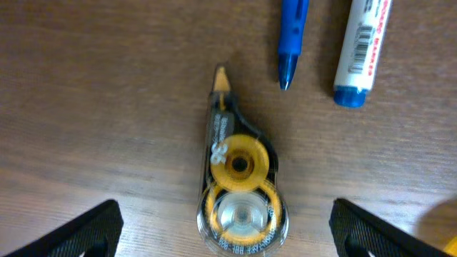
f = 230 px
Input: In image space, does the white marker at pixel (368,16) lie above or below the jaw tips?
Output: above
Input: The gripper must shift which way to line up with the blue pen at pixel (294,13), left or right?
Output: right
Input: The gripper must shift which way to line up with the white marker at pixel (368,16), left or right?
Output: right
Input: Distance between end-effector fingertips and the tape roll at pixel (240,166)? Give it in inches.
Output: 1.0 in
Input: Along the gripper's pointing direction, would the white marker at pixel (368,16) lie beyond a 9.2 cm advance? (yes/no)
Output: no
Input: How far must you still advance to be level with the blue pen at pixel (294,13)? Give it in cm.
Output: 4.9 cm
